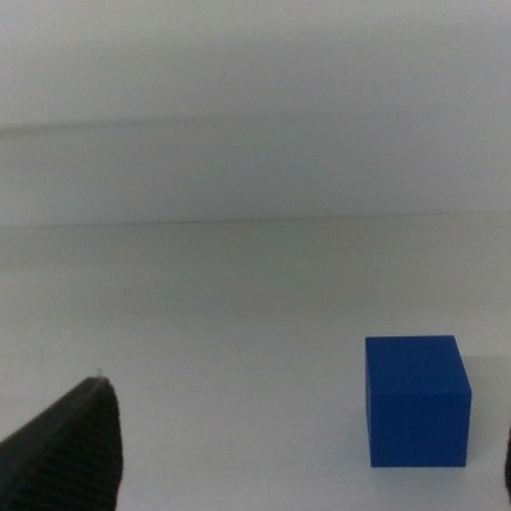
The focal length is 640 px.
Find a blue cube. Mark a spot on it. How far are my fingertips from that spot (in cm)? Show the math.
Where the fingertips would meet: pixel (317, 425), depth ≈ 11.9 cm
Blue cube: pixel (416, 398), depth ≈ 32.0 cm
Ahead = object depth - fingertip depth = 32.0 - 11.9 = 20.1 cm
Right of the fingertips ≈ 6.1 cm
Down from the fingertips ≈ 4.0 cm
Total distance = √(ahead² + right² + down²) = √(20.1² + 6.1² + 4.0²) = 21.4 cm
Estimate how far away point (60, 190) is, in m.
0.658
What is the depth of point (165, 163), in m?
0.640
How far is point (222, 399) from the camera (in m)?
0.407
